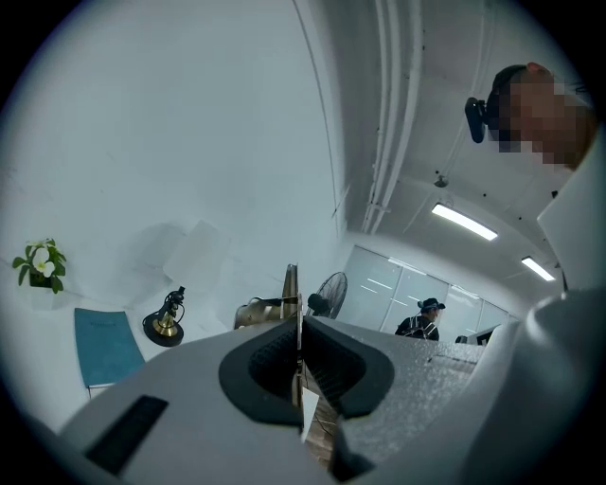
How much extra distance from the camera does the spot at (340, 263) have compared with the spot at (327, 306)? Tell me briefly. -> 5.2 ft more distance.
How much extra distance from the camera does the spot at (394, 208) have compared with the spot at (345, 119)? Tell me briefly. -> 5.4 ft more distance.
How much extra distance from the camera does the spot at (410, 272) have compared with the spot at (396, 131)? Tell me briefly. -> 4.6 ft more distance.
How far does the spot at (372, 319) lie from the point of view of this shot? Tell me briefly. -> Roughly 8.2 ft.
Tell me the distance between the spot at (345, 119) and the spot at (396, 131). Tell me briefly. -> approx 1.9 ft
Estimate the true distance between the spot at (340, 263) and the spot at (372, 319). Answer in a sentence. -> The distance is about 4.4 ft.
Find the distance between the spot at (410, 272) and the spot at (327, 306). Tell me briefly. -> Around 7.7 ft.
